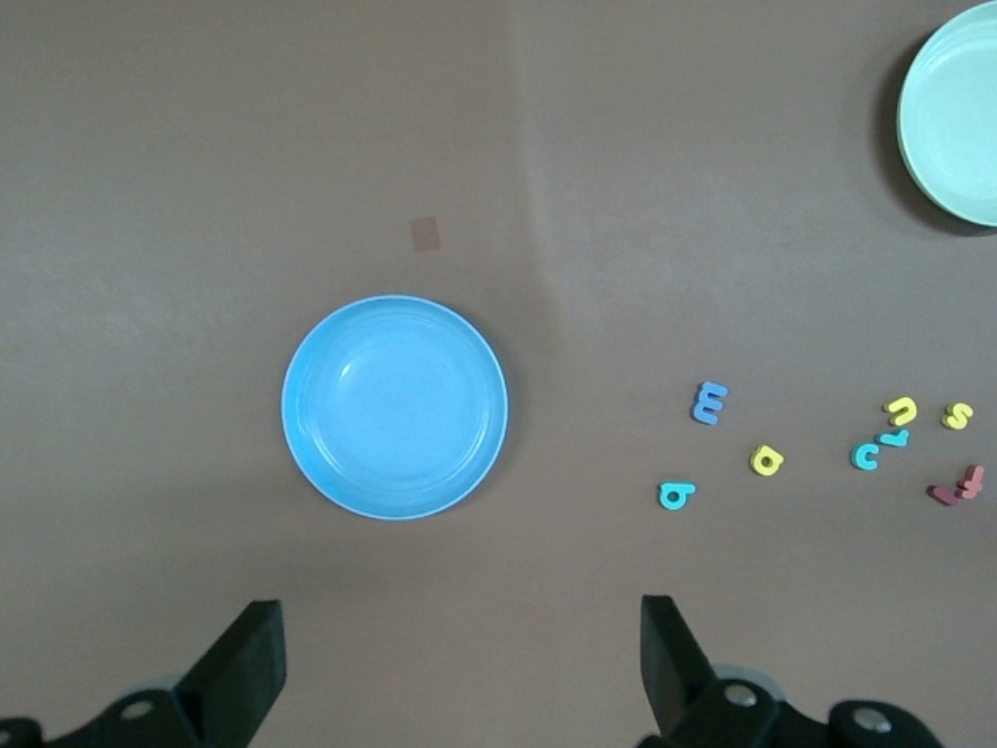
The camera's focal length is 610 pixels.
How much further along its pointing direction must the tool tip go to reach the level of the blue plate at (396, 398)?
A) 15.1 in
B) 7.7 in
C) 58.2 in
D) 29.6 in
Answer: A
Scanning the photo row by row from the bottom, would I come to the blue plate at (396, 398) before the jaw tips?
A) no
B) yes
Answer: A
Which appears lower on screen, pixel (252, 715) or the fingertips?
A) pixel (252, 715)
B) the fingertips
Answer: A
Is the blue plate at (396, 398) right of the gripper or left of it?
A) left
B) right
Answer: A
